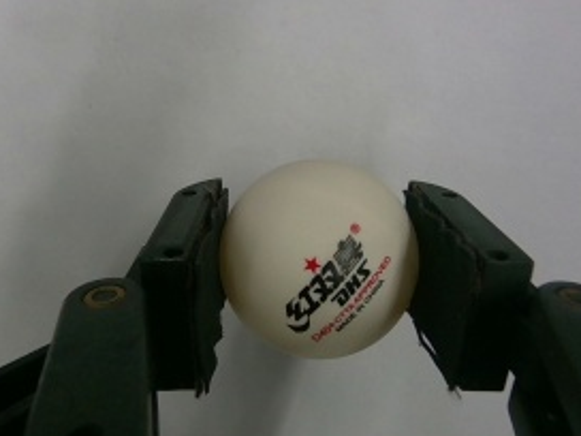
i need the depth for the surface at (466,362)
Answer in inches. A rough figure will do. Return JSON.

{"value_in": 3}

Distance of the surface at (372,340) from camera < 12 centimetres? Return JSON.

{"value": true}

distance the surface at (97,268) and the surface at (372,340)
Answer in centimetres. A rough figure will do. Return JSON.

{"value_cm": 9}

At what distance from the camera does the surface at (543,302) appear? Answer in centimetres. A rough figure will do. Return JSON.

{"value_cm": 7}

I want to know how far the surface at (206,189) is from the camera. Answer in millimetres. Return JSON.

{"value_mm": 95}

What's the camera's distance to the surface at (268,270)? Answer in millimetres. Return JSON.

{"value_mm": 71}

